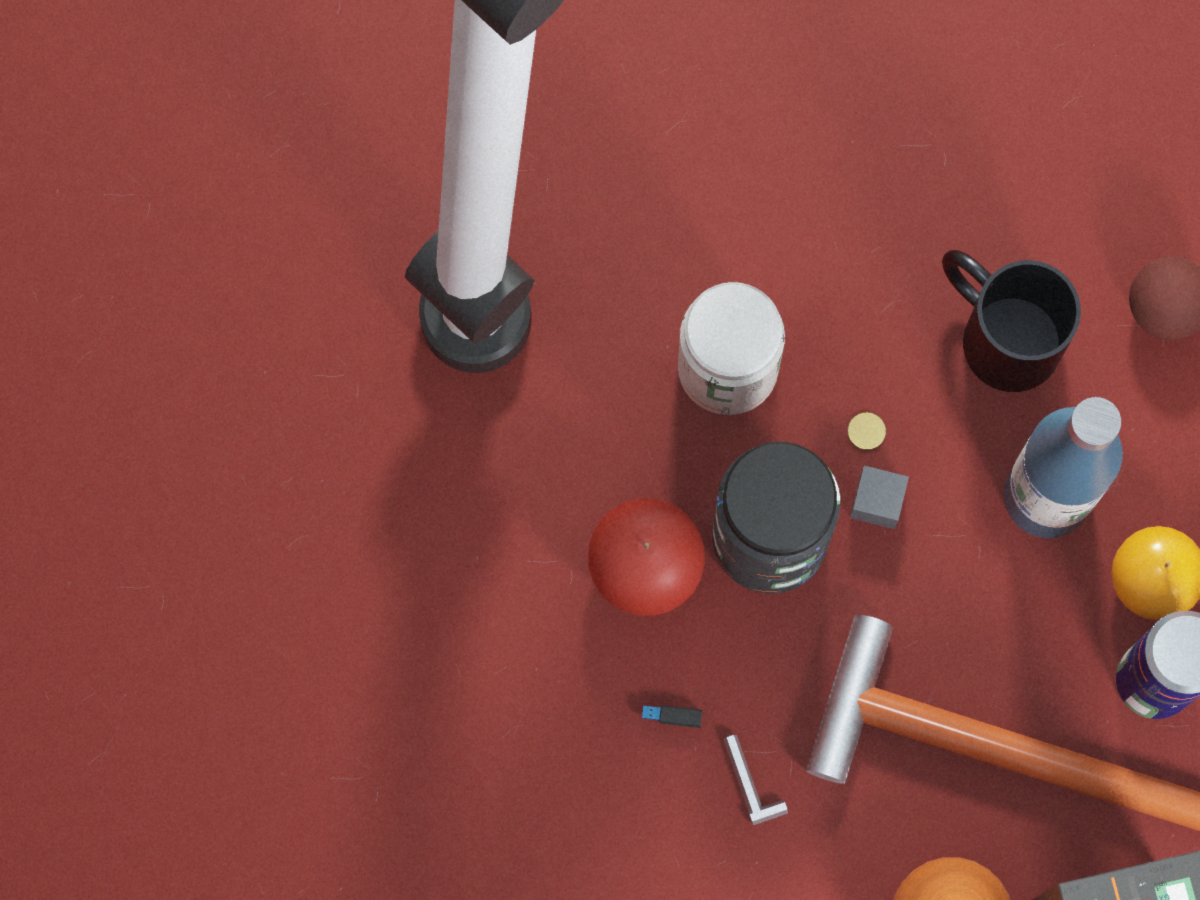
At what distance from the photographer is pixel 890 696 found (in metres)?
2.167

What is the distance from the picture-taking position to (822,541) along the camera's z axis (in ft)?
6.838

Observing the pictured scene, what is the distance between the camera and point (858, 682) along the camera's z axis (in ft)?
7.101

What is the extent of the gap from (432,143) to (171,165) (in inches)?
7.18

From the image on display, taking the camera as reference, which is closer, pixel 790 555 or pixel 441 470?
pixel 790 555

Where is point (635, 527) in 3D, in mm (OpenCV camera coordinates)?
(23, 51, 2143)

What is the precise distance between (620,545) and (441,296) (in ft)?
0.660

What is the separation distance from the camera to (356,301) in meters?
2.248

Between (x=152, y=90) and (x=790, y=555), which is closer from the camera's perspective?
(x=790, y=555)

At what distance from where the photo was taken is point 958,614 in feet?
7.219

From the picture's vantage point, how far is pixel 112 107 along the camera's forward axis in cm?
227.9

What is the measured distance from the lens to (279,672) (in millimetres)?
2195

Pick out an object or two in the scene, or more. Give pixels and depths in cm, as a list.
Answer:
- bottle (1065, 468): 205.1 cm
- can (1162, 667): 205.7 cm

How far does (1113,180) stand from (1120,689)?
359 millimetres

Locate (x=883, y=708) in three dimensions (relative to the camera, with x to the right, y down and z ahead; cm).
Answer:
(18.8, 17.1, 216.2)

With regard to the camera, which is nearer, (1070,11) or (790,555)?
(790,555)

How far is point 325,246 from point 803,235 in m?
0.331

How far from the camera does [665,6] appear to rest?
2.292 metres
